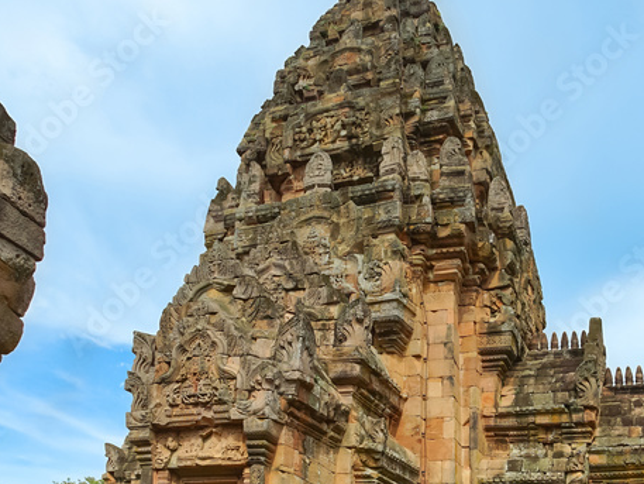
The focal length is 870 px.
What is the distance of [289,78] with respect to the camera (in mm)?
24665

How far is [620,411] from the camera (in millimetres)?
18806

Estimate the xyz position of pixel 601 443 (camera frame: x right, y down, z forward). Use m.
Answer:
(6.03, 4.36, 18.05)

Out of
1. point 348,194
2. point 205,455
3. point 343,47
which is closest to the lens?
point 205,455

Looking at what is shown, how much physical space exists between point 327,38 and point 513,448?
12785 millimetres

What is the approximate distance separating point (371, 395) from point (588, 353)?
6.21m

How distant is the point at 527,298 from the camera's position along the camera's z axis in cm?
2501

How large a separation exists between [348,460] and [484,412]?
18.6ft

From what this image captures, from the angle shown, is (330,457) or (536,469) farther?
(536,469)

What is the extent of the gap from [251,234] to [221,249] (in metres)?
0.74

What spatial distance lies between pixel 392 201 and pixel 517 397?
5.23m

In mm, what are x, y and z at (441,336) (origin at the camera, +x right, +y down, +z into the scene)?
(2596, 2040, 18699)

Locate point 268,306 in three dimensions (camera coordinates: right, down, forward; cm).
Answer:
(-82, 105, 1421)

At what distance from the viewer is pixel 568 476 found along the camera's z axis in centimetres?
1736

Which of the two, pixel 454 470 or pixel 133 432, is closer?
pixel 133 432

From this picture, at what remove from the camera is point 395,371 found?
59.6 ft

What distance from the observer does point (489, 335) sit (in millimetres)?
19822

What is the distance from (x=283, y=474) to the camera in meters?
12.5

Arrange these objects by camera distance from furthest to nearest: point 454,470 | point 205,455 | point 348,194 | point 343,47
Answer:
point 343,47 > point 348,194 > point 454,470 > point 205,455

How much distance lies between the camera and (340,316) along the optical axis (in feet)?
52.4

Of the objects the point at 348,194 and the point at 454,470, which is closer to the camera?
the point at 454,470

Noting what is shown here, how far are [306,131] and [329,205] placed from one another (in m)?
3.10

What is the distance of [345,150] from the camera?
2157cm
